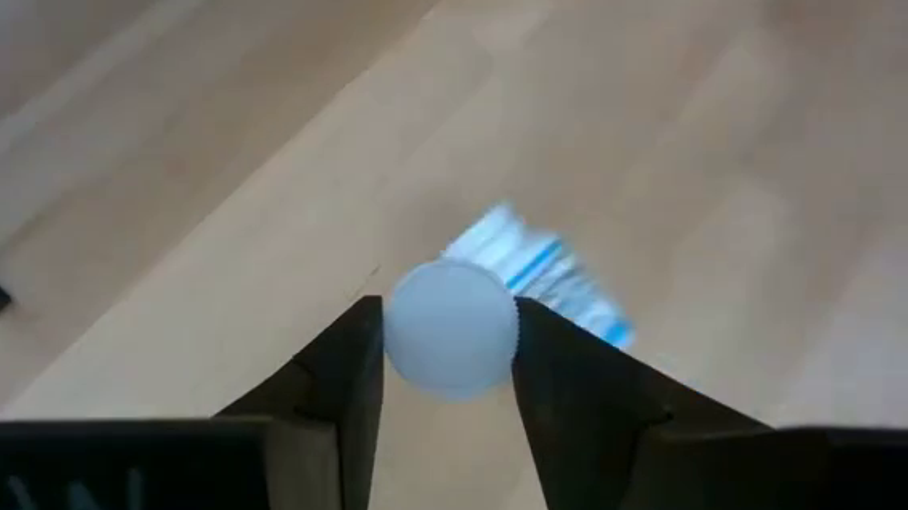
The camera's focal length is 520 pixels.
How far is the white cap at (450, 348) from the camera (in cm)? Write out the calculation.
Physical span ≈ 2.6 cm
Edge pixels: (450, 260), (450, 398)
Span in pixels = 398 - 260 = 138 px
Depth = focal length × physical span / span in pixels = 520 × 2.6 / 138 = 9.8 cm
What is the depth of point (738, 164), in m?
0.296
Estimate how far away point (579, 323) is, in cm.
21.7
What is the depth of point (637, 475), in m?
0.055
